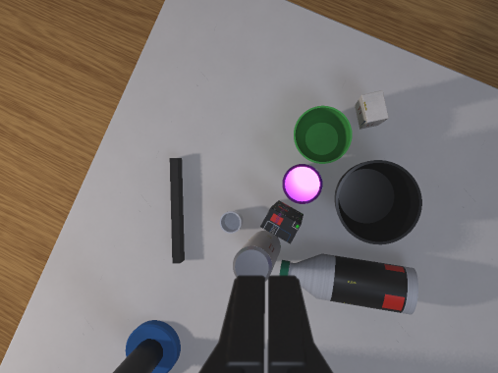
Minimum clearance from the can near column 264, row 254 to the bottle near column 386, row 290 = 0.8 centimetres
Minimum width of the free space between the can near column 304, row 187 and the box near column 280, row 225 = 2.3 centimetres
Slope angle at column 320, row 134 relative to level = 0 degrees
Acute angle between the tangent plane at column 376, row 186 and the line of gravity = 90 degrees
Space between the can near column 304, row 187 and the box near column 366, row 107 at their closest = 9.7 centimetres
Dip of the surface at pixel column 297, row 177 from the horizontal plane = 0 degrees
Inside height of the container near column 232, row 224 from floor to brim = 2.0 centimetres
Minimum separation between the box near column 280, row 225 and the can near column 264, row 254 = 2.1 centimetres
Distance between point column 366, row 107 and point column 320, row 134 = 10.9 centimetres
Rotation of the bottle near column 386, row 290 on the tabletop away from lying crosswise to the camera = 8 degrees
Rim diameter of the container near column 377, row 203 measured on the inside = 10.4 centimetres
